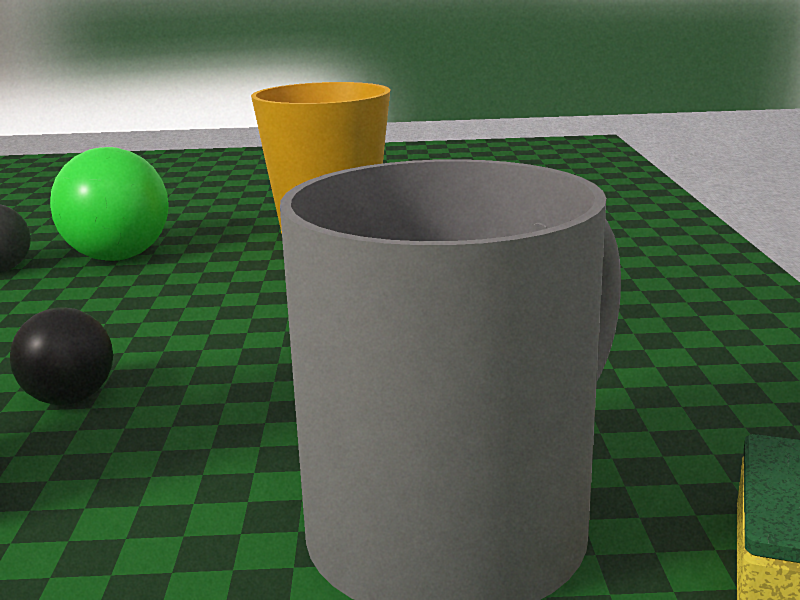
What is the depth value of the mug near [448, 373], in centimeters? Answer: About 23.0 centimeters from the camera.
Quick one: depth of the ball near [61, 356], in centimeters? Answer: Its depth is about 36.4 centimeters.
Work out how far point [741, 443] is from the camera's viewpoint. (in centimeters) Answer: About 34.1 centimeters from the camera.
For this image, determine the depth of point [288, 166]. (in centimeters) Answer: Depth: 54.3 centimeters.
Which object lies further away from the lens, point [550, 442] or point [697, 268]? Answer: I think point [697, 268].
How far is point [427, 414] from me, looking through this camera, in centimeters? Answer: Approximately 23.5 centimeters.
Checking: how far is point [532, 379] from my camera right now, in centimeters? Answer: Point [532, 379] sits about 23.7 centimeters away.
